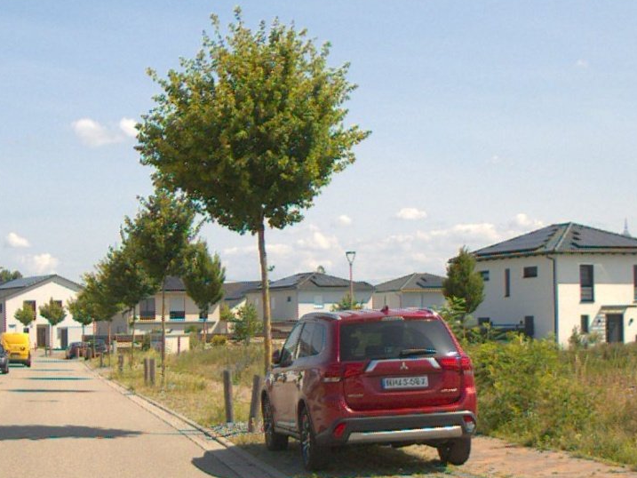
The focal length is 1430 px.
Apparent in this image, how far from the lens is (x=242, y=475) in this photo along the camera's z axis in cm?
1535

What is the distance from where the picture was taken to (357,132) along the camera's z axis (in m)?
22.5

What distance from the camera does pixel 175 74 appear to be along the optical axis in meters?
21.6

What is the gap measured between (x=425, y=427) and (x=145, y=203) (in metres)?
28.0

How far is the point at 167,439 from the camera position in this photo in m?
20.2

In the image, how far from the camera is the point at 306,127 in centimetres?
2156

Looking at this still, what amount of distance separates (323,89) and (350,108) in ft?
2.92

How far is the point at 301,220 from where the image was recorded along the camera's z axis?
73.0 feet

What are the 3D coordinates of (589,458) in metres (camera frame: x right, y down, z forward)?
(2.91, 2.27, 15.94)

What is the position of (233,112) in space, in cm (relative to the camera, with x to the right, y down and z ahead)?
(-123, -173, 2070)

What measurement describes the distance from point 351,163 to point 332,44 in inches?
67.4

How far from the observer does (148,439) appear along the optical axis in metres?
20.2

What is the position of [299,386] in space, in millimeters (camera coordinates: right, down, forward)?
(-192, 1458, 15000)

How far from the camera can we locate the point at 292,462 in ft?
53.6

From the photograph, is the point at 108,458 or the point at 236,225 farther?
the point at 236,225

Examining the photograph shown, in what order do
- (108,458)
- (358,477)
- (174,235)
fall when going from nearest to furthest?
(358,477), (108,458), (174,235)

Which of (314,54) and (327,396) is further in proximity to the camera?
(314,54)

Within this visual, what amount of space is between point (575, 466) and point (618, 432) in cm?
147

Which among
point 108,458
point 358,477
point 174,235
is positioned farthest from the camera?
point 174,235

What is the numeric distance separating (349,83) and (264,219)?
233 cm

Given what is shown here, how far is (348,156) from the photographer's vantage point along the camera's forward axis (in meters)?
22.4

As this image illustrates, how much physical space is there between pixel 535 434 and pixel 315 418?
3.92 metres

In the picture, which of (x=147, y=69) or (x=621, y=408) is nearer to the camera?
(x=621, y=408)
